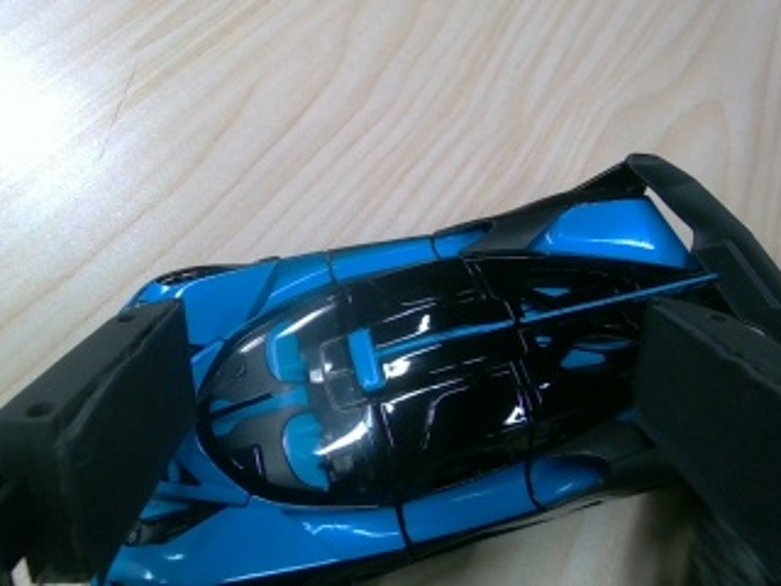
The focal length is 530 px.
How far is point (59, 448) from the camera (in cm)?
5.8
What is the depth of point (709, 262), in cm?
11.3
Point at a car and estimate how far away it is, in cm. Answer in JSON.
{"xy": [413, 365], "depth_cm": 9.4}
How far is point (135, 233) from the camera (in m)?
0.148
